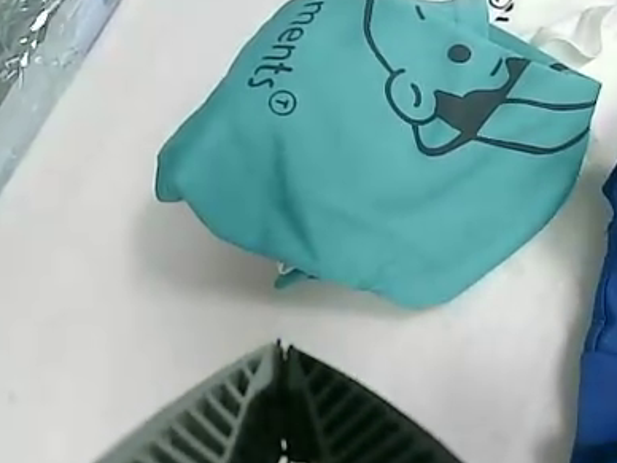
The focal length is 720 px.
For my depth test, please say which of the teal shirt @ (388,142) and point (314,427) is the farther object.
The teal shirt @ (388,142) is further away.
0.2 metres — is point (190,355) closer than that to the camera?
No.
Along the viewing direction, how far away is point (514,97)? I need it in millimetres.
Roughly 307 millimetres from the viewpoint.
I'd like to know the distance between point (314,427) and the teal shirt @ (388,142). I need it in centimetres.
The distance is about 21.3 centimetres.
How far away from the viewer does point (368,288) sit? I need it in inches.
Close to 12.2 inches.
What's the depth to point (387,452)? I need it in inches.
Looks like 4.0 inches.
